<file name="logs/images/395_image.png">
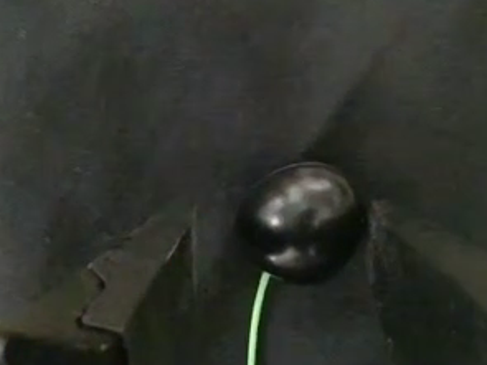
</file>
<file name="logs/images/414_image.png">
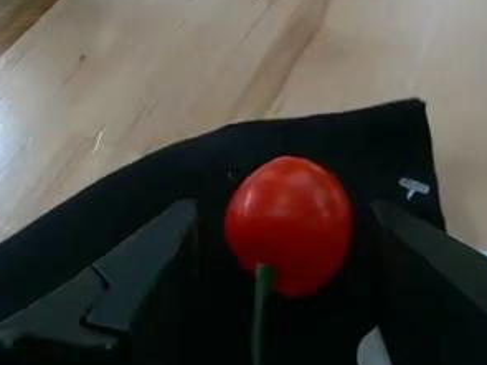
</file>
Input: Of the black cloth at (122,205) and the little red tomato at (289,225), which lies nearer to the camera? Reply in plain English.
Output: The closer one is the little red tomato.
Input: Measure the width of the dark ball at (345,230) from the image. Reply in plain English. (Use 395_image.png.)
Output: Close to 24 millimetres.
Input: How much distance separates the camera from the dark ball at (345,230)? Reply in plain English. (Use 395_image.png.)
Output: That's 106 millimetres.
